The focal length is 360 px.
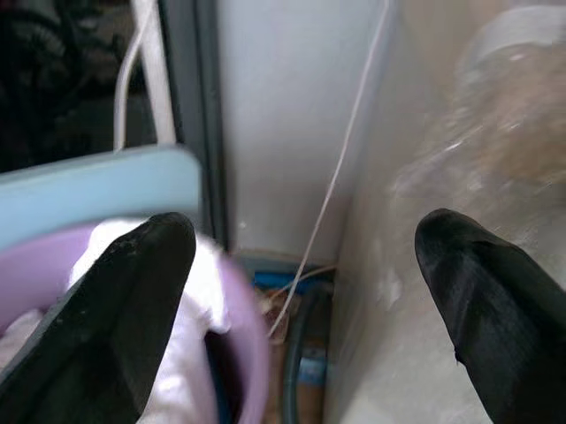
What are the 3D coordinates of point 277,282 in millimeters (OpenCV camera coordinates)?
(-26, 199, 998)

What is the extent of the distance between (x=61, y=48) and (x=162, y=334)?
48.47 inches

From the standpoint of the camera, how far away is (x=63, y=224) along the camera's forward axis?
0.39 metres

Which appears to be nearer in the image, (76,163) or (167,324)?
(167,324)

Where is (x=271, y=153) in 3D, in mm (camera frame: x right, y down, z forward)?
(-37, -139, 860)

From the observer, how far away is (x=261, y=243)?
3.395ft

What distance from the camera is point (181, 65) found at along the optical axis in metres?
0.68

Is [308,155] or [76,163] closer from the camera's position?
[76,163]

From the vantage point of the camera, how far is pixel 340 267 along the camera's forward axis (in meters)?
0.88

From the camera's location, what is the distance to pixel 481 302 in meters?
0.07

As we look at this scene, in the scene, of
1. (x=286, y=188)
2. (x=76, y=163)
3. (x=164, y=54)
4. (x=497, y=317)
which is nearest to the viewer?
(x=497, y=317)

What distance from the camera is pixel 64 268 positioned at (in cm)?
39.2

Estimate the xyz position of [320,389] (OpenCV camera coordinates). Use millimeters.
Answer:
(81, 427, 847)

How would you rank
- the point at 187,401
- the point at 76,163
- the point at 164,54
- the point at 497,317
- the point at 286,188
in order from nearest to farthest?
the point at 497,317 < the point at 187,401 < the point at 76,163 < the point at 164,54 < the point at 286,188

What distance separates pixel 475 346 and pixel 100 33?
1.18 meters

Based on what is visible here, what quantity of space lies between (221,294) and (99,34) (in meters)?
0.94

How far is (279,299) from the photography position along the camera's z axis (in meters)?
0.96

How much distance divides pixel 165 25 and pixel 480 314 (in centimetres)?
71.9

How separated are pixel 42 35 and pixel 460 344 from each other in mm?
1285

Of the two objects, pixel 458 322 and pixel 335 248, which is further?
pixel 335 248

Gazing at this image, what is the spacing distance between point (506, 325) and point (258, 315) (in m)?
0.31

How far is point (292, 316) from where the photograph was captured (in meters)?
0.94

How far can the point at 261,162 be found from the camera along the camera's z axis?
0.87 meters
